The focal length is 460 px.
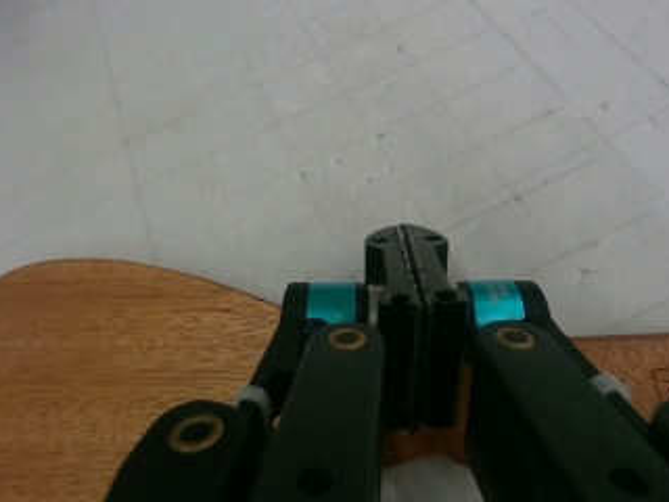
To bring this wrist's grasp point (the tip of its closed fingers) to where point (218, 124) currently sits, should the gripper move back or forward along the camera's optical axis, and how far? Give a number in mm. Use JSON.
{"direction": "forward", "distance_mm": 34}

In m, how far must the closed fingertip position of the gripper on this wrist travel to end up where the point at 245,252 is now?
0.04

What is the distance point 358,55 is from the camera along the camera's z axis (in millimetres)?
148

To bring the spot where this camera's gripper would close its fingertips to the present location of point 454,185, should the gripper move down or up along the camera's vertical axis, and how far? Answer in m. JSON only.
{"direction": "up", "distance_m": 0.024}

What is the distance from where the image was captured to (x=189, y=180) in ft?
0.45

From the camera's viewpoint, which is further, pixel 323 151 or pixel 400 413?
pixel 323 151

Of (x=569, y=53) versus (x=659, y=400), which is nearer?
(x=659, y=400)

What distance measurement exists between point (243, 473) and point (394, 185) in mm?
86

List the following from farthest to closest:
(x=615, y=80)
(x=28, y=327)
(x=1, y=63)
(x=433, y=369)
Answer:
(x=1, y=63)
(x=615, y=80)
(x=28, y=327)
(x=433, y=369)

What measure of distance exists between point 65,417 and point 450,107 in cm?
12.1

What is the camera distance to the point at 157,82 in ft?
0.53

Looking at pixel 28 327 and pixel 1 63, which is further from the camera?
pixel 1 63

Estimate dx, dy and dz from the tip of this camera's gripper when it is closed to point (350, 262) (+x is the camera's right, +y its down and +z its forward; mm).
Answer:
(-10, -3, 3)

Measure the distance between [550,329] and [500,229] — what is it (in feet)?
0.14

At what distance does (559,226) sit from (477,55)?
0.06 m

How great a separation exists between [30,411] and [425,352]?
80 mm

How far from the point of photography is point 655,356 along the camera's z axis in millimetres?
79

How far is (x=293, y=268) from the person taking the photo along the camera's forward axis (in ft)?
0.38

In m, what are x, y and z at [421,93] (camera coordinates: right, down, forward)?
(0.026, -0.048, 0.136)

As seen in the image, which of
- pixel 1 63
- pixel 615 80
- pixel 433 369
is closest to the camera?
pixel 433 369

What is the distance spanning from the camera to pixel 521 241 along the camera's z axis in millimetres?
108

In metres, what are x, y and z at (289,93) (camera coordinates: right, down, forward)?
(-0.014, -0.051, 0.146)

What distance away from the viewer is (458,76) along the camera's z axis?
0.14 m

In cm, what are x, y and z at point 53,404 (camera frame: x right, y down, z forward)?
(-5.6, 3.1, 9.3)

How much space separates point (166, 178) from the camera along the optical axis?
0.14 metres

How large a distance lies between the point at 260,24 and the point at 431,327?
140 millimetres

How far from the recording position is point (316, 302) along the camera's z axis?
8.1 cm
